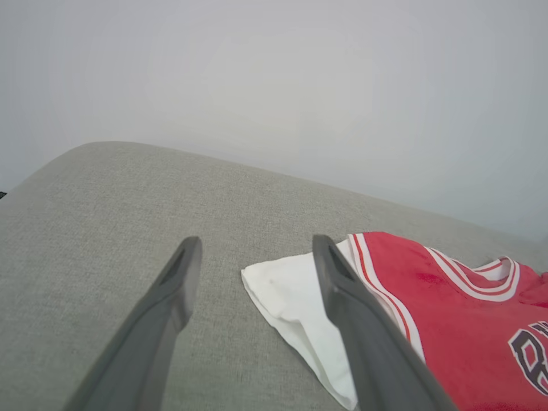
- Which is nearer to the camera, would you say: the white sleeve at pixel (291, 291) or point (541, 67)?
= white sleeve at pixel (291, 291)
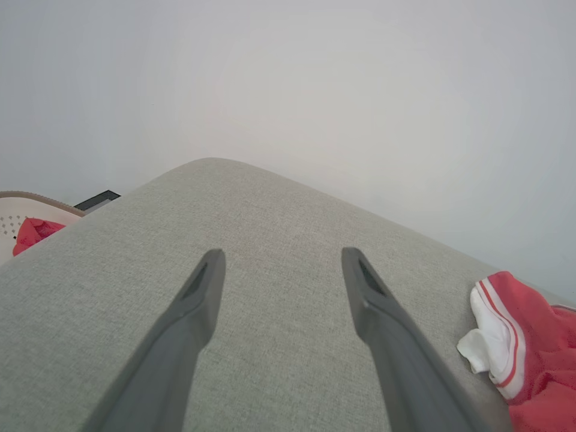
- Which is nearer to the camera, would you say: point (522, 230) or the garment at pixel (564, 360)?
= garment at pixel (564, 360)
